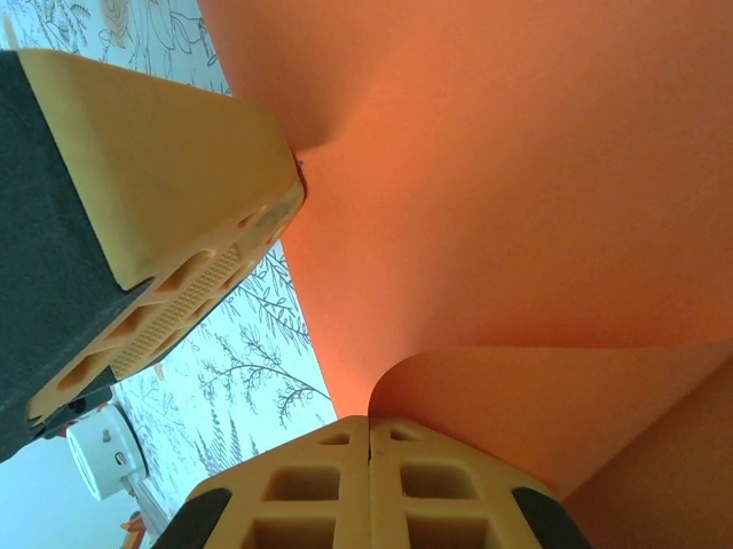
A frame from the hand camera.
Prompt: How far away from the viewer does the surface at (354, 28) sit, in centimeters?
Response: 7.8 cm

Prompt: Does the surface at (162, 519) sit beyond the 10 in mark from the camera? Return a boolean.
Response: true

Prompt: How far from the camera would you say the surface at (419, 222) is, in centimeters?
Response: 8.0 cm

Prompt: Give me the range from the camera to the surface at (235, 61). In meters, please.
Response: 0.108 m

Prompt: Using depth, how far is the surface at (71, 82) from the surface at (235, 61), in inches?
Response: 2.2 in

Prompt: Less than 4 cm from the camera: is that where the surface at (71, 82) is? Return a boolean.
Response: false

